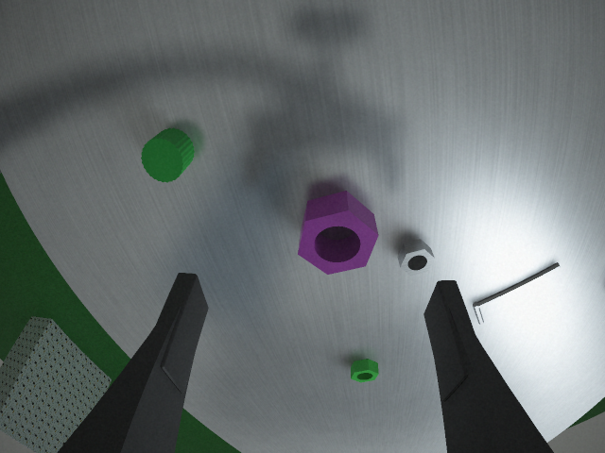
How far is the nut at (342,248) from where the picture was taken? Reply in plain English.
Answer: Maybe 14.9 cm.
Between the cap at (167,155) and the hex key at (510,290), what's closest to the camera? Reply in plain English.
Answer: I'd say the cap.
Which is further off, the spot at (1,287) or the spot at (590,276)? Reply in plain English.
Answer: The spot at (1,287).
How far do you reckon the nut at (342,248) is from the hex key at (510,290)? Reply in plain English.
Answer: The distance is about 11.8 cm.
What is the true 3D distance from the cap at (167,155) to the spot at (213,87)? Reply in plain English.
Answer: It's about 3.4 cm.
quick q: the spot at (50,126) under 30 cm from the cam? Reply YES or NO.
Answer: YES
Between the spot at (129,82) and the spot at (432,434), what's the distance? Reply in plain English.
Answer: Looks like 49.5 cm.
